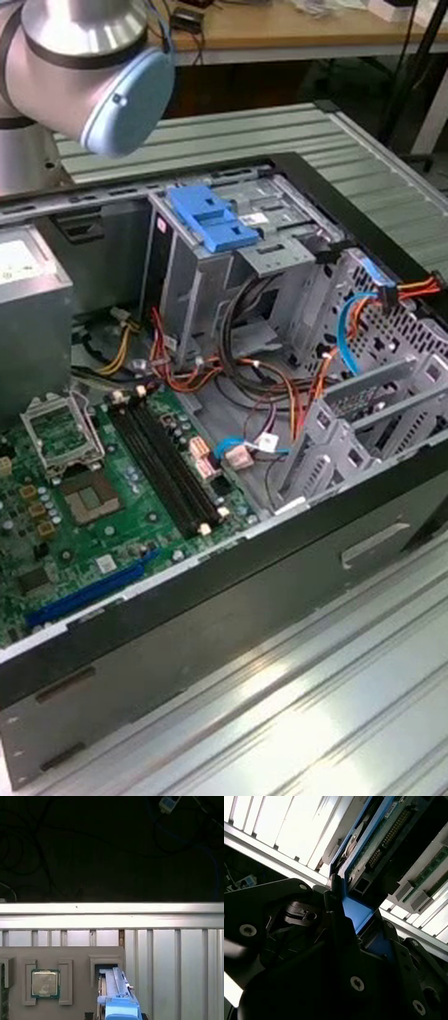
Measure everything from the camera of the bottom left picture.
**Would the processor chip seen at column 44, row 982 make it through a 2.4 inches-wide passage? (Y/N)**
Y

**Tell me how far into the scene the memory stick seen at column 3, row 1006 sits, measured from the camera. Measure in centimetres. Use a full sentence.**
Seen from the camera, the memory stick seen at column 3, row 1006 lies at a depth of 30.4 centimetres.

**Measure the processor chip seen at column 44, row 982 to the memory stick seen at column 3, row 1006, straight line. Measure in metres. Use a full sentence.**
The segment joining the processor chip seen at column 44, row 982 and the memory stick seen at column 3, row 1006 has a length of 0.057 metres.

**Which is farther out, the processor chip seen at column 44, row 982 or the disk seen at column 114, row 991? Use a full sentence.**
Seen from the camera, of the processor chip seen at column 44, row 982 and the disk seen at column 114, row 991 the further one is the processor chip.

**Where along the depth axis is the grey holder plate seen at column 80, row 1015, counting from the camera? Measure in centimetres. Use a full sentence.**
The grey holder plate seen at column 80, row 1015 lies at roughly 32.5 centimetres from the camera.

